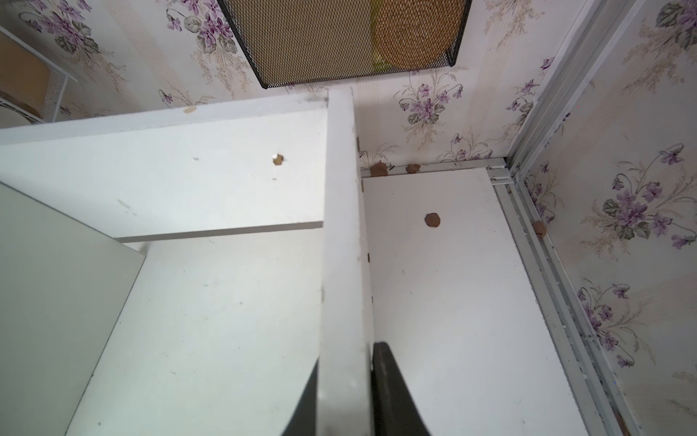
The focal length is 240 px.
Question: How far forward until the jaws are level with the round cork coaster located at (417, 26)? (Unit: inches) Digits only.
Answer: 11.1

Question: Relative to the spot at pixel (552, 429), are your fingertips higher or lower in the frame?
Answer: higher

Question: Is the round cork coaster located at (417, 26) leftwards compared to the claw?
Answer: no

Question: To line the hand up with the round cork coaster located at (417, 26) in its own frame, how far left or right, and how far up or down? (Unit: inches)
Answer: 2.9 to the right and 5.7 up

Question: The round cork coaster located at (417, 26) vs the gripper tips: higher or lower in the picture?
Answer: higher

